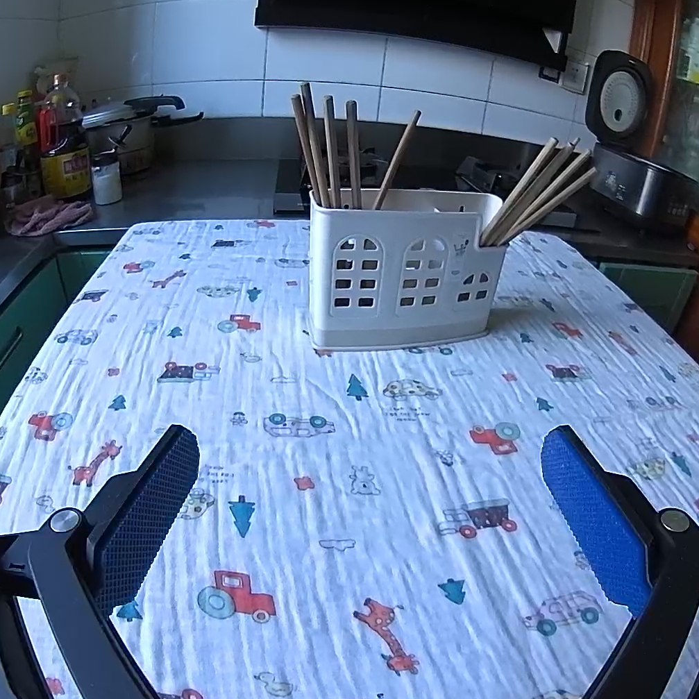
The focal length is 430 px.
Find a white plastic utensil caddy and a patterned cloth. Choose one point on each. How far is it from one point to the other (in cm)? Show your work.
White plastic utensil caddy: pixel (406, 275), depth ≈ 39.2 cm
Patterned cloth: pixel (367, 541), depth ≈ 24.9 cm
Gap in the image plane ≈ 18.5 cm
Depth gap = 39.2 − 24.9 = 14.3 cm
Distance = √(gap in the image plane² + depth gap²) = √(18.5² + 14.3²) = 23.4 cm
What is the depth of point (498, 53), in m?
1.039
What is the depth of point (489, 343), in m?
0.453
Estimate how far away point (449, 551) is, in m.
0.246
